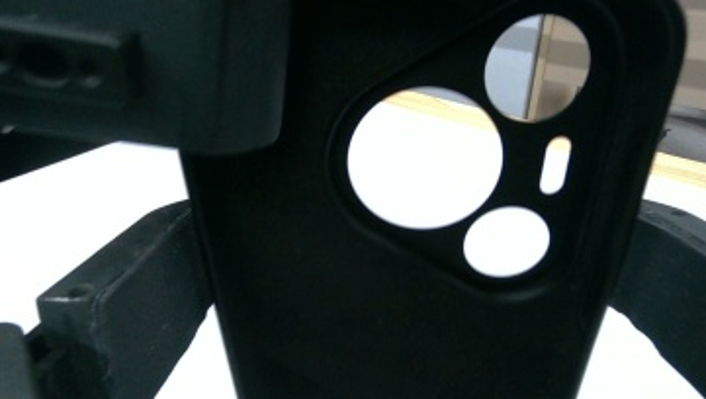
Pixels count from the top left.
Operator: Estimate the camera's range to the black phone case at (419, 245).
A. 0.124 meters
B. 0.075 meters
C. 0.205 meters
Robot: B
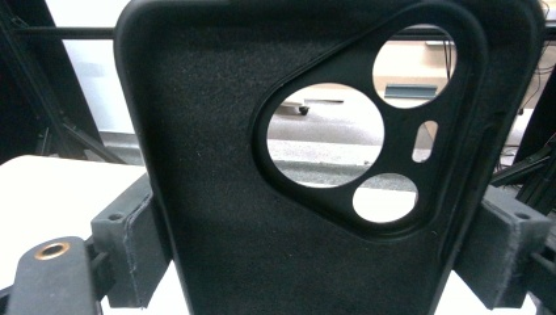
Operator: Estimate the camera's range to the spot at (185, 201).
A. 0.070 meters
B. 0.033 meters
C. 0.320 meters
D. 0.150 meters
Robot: A
